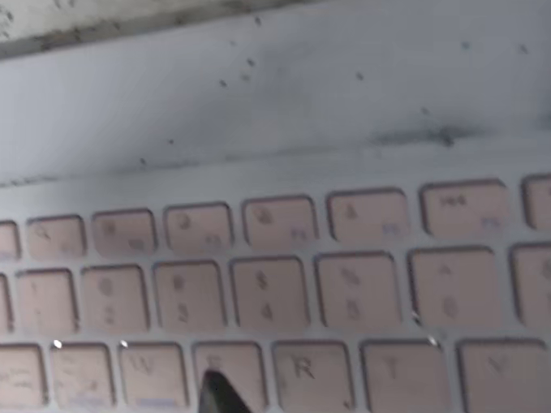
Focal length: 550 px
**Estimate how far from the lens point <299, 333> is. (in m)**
0.136 metres

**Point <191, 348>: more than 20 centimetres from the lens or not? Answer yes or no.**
no

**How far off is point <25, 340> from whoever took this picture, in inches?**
5.4 inches

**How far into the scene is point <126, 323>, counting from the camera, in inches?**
5.3 inches

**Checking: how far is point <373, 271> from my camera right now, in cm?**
13.3 centimetres

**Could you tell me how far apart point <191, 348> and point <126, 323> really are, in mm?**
16 millimetres

